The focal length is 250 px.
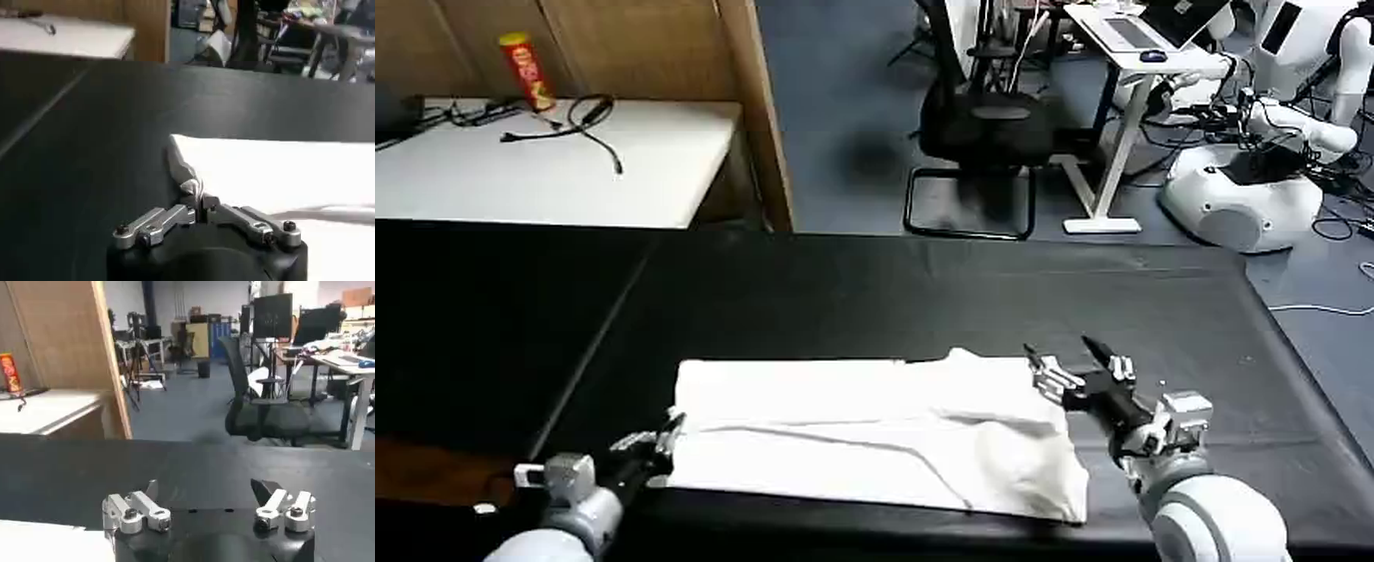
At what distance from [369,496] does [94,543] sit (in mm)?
437

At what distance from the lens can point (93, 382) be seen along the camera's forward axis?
161.0 centimetres

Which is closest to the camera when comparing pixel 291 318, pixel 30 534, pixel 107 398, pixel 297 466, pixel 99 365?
pixel 30 534

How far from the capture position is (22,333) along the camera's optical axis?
1.53 meters

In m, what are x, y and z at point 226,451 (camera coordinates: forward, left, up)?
(0.585, -0.092, -0.071)

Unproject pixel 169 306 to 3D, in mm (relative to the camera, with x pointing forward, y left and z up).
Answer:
(7199, 524, 3305)

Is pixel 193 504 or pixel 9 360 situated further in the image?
pixel 9 360

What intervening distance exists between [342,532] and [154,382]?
4.80 meters

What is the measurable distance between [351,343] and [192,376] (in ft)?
12.66

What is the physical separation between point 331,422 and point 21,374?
9.433ft

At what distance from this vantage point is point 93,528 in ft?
1.26

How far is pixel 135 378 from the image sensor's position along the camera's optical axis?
5050mm

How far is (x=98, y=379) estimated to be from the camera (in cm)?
160.4

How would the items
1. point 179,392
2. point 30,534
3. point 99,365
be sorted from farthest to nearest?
point 179,392
point 99,365
point 30,534

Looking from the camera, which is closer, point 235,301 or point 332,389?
point 332,389

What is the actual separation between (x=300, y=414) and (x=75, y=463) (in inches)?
58.84

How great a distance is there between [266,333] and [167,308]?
5728 millimetres

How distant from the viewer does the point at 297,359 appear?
2.00 metres

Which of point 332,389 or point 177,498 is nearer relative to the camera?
point 177,498

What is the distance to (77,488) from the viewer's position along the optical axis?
491 mm

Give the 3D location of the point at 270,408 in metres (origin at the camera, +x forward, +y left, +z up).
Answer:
(1.635, -0.552, 0.083)

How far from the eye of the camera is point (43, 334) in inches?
59.86

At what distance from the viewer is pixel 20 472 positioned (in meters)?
0.56
